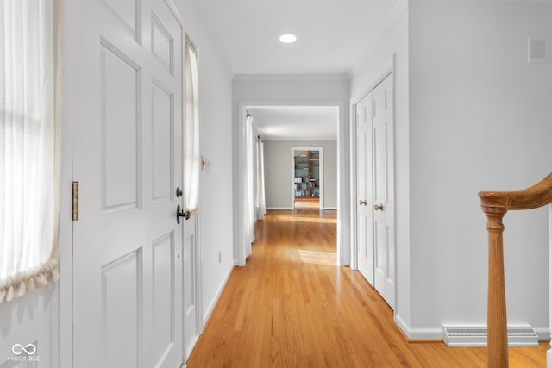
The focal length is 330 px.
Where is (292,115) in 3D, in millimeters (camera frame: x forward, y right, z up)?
(6676, 344, 1411)

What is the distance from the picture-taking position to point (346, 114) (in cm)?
418

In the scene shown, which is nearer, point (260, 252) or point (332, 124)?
point (260, 252)

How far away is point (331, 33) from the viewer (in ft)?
9.93

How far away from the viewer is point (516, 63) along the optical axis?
7.72 ft

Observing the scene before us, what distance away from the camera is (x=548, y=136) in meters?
2.36

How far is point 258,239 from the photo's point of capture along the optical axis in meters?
6.14

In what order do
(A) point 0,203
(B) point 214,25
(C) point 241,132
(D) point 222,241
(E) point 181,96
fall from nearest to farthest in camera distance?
1. (A) point 0,203
2. (E) point 181,96
3. (B) point 214,25
4. (D) point 222,241
5. (C) point 241,132

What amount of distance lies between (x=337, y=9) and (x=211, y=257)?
2315 millimetres

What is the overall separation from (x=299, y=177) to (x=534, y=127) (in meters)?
13.0

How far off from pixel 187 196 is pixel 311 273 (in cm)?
230

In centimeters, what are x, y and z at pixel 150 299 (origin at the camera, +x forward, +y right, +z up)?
(150, -58, -53)

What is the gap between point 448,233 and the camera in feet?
7.67

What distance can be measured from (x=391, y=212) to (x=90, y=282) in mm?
2417

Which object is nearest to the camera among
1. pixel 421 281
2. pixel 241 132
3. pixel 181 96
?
pixel 181 96

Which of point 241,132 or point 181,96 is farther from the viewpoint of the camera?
point 241,132

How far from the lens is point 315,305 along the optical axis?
9.63 feet

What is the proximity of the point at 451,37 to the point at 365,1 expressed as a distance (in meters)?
0.68

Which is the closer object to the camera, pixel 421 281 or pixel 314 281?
pixel 421 281

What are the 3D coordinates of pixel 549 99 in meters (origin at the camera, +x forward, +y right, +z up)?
(2.36, 1.98, 0.61)

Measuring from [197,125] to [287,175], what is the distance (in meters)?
8.80

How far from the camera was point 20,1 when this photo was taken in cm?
73

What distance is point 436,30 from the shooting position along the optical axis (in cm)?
234
